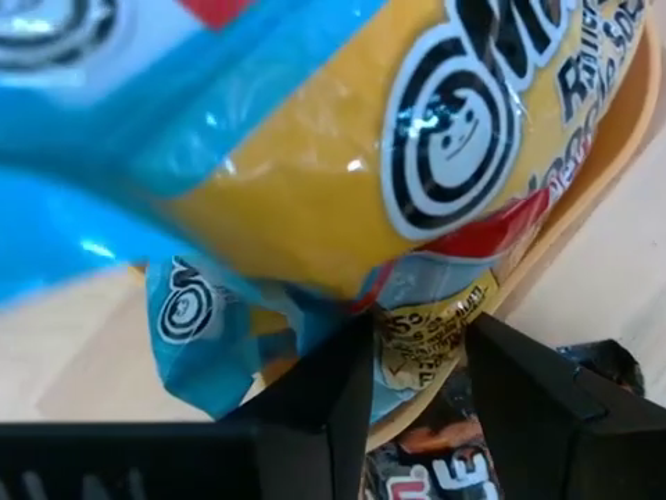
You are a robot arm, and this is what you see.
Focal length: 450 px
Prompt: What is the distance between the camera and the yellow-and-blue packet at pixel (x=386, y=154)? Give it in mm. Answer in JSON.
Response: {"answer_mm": 64}

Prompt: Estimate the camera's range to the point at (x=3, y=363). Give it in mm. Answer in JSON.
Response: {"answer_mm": 198}

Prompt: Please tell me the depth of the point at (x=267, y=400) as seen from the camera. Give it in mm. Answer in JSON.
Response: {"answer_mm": 65}

